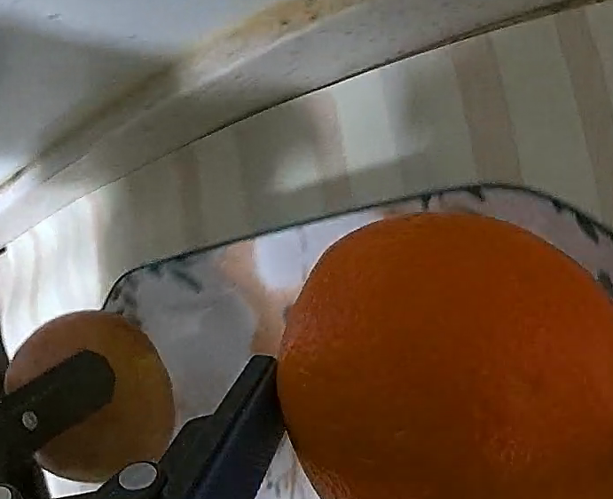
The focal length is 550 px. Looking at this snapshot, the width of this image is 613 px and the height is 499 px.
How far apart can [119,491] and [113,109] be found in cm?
18.7

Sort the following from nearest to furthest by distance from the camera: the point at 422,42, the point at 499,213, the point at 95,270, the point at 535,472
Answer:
the point at 535,472
the point at 499,213
the point at 422,42
the point at 95,270

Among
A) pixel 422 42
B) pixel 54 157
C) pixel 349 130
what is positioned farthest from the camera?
pixel 54 157

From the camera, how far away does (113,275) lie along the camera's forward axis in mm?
292

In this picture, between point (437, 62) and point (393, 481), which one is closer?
point (393, 481)

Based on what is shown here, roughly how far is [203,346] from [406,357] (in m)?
0.166

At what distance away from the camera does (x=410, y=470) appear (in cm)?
8.9

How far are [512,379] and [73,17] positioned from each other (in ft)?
0.536

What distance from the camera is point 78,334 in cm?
19.2

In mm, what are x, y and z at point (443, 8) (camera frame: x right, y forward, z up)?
(41, 163, 79)

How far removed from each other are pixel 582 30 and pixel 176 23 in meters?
0.139

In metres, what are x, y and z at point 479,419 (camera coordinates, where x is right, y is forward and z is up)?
(0.027, 0.084, -0.028)

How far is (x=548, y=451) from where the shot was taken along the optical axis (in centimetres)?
8.2

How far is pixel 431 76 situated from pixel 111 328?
152 millimetres

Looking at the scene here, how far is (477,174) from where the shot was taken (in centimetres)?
17.8

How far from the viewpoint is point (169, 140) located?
24.9 centimetres

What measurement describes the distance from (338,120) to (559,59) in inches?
3.40

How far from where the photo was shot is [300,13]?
17.0cm

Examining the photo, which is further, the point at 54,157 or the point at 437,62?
the point at 54,157

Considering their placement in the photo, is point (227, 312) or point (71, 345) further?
point (227, 312)

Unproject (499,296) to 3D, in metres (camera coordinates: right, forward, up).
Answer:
(0.032, 0.088, -0.008)

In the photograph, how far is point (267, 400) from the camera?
0.347 ft

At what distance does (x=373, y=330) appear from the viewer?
0.094 m
